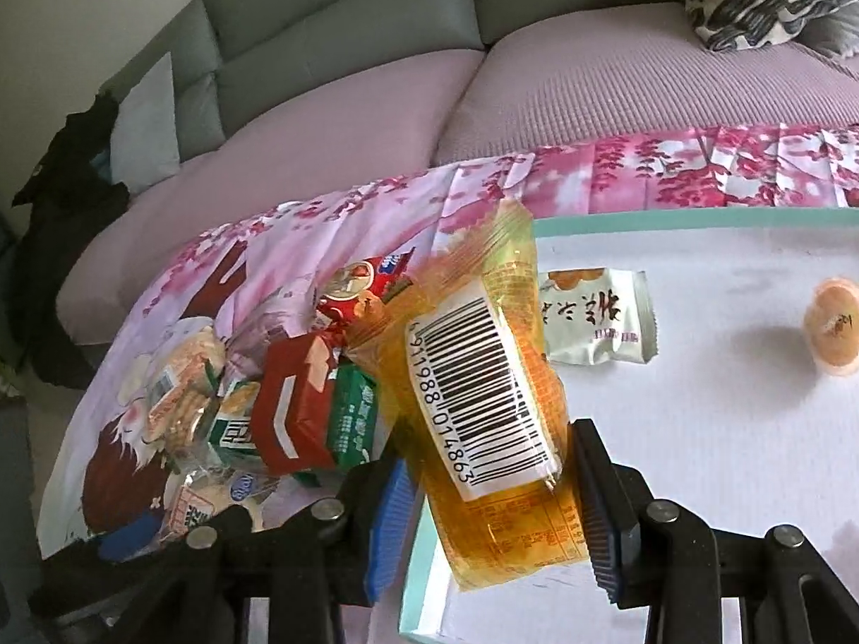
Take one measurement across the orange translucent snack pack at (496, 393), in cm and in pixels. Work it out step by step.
Physical size ≈ 4.5 cm
Opposite edges: (386, 414), (560, 381)
Size in pixels = sqrt((560 - 386)^2 + (414 - 381)^2) = 177 px
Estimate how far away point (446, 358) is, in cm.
9.8
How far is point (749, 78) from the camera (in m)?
0.36
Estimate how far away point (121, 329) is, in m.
0.42
